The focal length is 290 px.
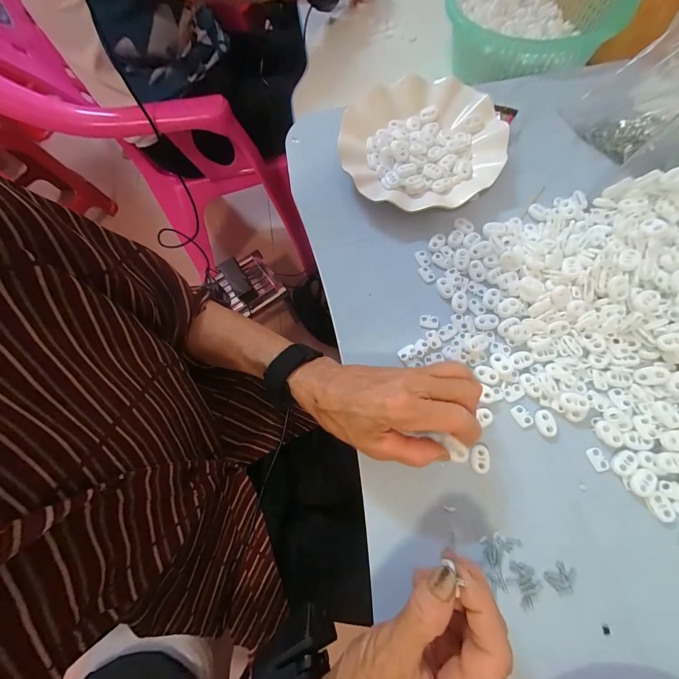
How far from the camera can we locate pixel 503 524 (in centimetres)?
23.3

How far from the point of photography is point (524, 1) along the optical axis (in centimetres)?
42.3

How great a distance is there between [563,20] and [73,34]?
2.791ft

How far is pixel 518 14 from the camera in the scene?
0.405 m

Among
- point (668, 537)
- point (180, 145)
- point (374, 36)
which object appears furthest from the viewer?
point (180, 145)

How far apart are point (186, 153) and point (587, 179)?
0.826 meters

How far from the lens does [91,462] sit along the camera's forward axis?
7.35 inches

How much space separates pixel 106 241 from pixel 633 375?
0.471 m

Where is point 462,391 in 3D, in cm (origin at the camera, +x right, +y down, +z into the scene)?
(8.9, 3.7, 21.1)

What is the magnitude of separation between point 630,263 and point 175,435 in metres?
0.428

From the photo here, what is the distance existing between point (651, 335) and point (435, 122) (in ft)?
1.023

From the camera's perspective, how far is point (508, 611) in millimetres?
216

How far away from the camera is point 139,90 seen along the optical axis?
623 millimetres

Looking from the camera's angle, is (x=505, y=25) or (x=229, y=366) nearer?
(x=229, y=366)

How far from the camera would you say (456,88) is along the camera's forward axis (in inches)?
13.31

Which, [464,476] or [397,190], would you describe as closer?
[464,476]

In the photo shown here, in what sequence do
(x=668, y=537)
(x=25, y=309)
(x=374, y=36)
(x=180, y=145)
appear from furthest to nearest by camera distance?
(x=180, y=145), (x=374, y=36), (x=668, y=537), (x=25, y=309)

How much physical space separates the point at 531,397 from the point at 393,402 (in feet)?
0.499

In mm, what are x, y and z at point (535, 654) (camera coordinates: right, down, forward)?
(138, 223, 207)

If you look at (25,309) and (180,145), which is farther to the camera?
(180,145)

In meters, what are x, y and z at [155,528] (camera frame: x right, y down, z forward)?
(-0.153, 0.158, 0.244)

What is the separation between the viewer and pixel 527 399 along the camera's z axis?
0.863ft

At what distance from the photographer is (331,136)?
1.094 ft
